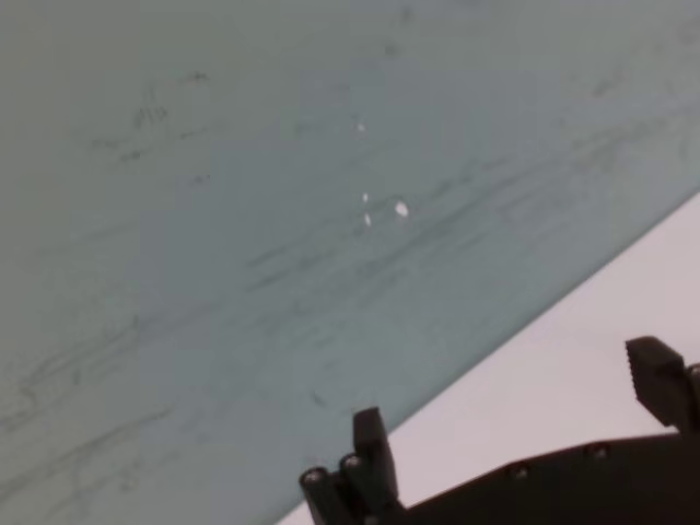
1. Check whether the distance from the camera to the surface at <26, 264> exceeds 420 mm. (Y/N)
N.
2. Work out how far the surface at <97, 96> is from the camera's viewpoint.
318 mm.
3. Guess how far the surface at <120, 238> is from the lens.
327 mm.
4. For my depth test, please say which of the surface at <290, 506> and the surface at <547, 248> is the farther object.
The surface at <547, 248>.
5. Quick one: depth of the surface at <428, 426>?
411 mm.
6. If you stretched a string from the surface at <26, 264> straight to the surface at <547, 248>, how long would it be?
349 mm.
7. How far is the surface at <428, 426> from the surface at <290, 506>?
96 mm.
